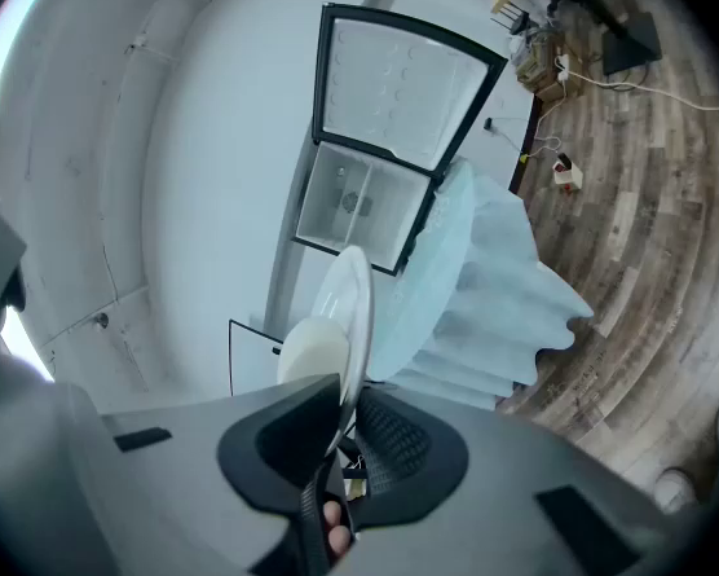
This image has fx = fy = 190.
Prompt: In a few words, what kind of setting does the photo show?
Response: An indoor room

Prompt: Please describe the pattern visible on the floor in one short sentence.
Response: The floor has a wood-grain plank pattern in shades of brown and grey.

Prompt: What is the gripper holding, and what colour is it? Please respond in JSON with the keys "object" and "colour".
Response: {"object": "plate", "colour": "white"}

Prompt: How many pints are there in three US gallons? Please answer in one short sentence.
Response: There are 24 US pints in three US gallons.

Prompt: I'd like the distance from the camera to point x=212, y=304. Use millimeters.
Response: 1441 mm.

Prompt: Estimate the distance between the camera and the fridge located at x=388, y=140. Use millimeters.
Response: 488 mm.

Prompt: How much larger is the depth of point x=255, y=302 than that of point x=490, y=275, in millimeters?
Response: 1011 mm.

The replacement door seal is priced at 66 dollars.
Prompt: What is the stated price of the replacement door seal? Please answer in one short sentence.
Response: The replacement door seal is priced at 66 dollars.

